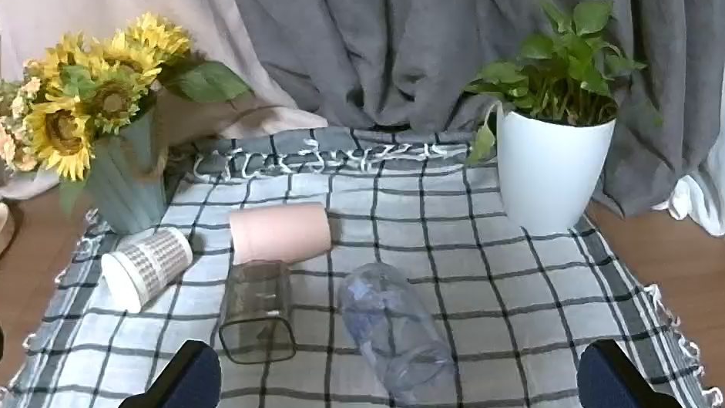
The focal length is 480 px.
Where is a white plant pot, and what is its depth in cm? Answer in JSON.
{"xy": [552, 165], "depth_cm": 49.2}
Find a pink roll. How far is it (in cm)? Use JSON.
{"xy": [295, 230], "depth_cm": 49.8}
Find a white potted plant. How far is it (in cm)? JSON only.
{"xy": [555, 95], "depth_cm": 50.8}
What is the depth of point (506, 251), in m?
0.537
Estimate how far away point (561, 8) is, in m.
0.518
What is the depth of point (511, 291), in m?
0.487
